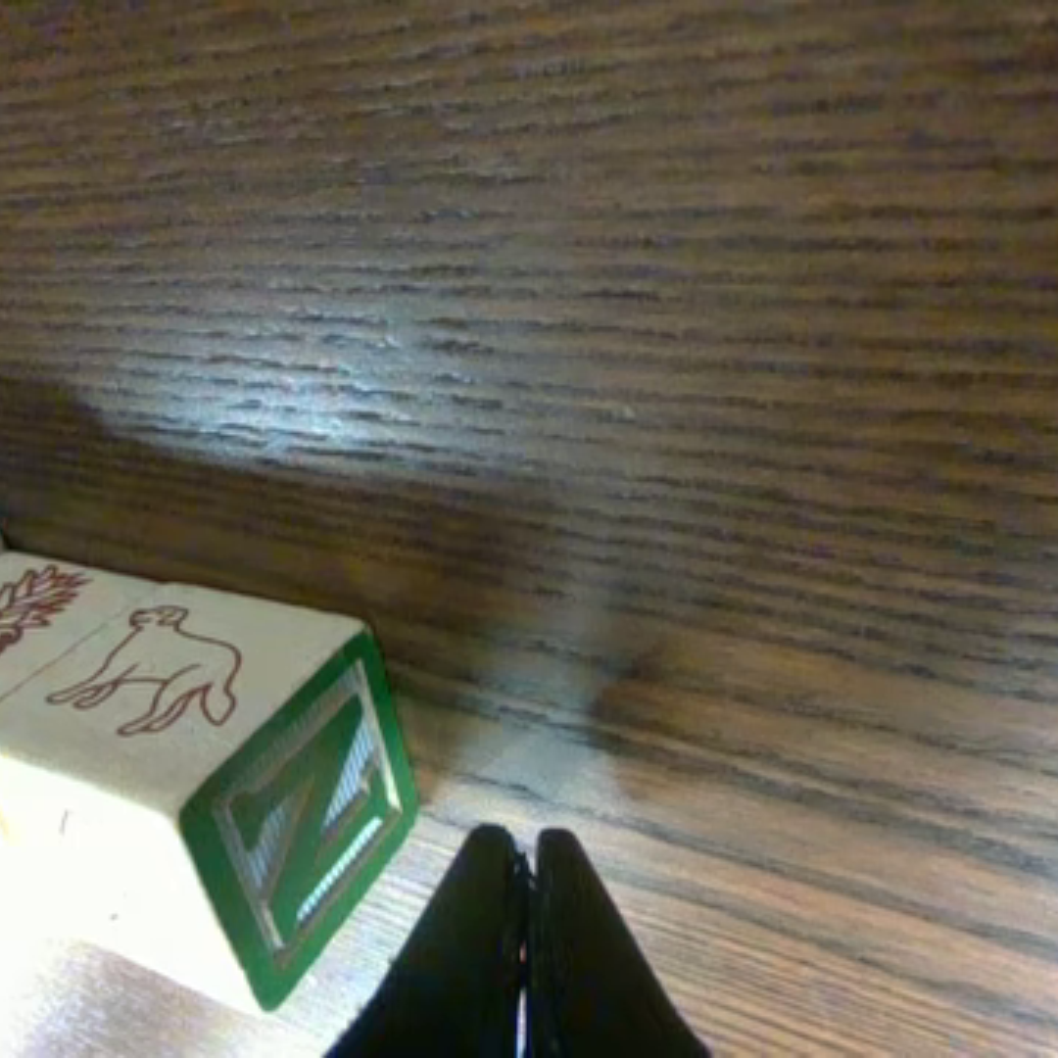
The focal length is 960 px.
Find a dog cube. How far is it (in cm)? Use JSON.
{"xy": [189, 762], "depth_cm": 8.4}
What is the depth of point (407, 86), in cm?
6.9
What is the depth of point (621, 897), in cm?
10.5
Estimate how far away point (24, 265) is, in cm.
10.0
